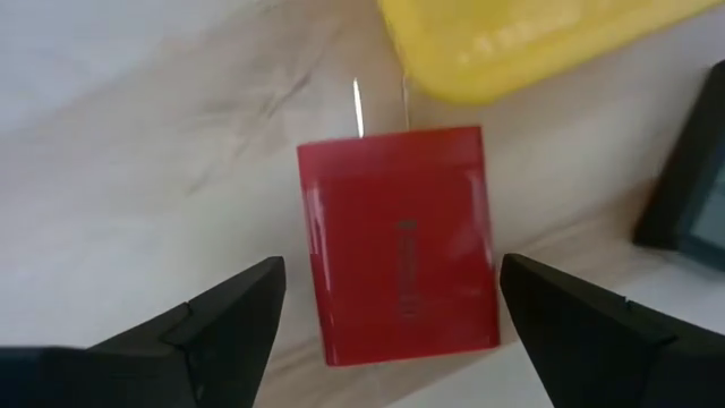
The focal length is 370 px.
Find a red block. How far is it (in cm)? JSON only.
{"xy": [397, 244], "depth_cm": 8.8}
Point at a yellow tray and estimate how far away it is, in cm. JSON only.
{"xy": [531, 41], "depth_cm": 6.0}
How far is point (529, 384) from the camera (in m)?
0.117
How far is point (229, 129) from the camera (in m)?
0.113
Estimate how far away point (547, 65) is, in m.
0.058
